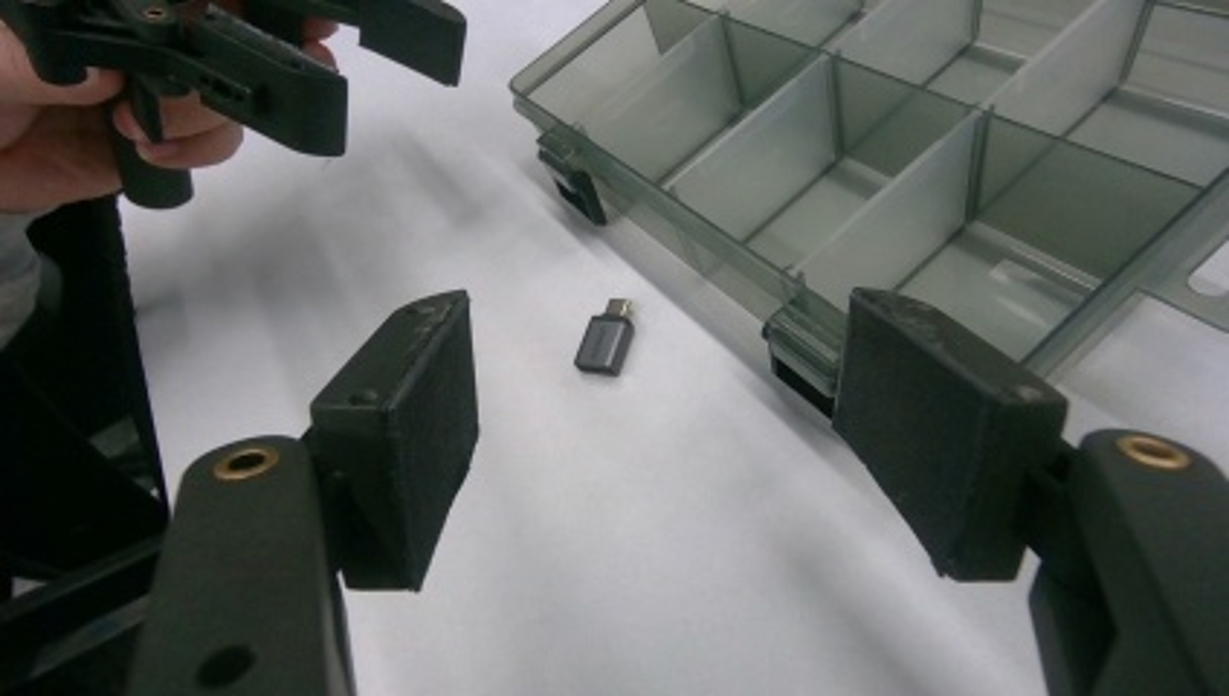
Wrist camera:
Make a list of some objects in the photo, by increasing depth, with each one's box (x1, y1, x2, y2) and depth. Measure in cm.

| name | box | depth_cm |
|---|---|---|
| clear plastic compartment box | [513, 0, 1229, 400] | 15.3 |
| black USB adapter | [574, 299, 635, 377] | 19.9 |

